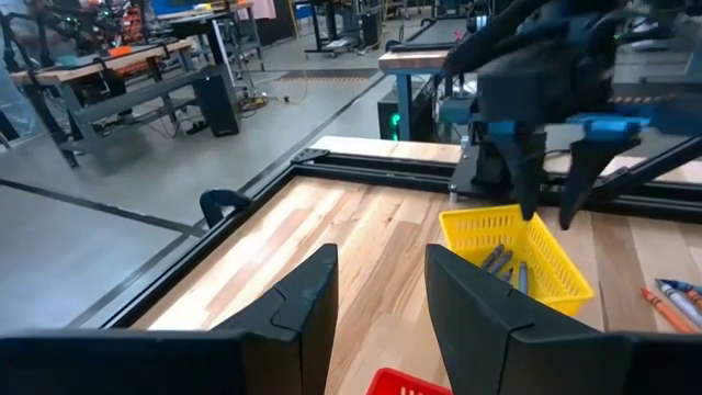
> Versus the yellow basket at 478,228, is the blue crayon at 681,285 further right or further left in the image?
right
> which way vertically in the image should the gripper go to move toward the blue crayon at 681,285, down or up?
down
> After a forward step of 0.13 m, would the gripper's fingertips sit short of the yellow basket at 478,228?
yes
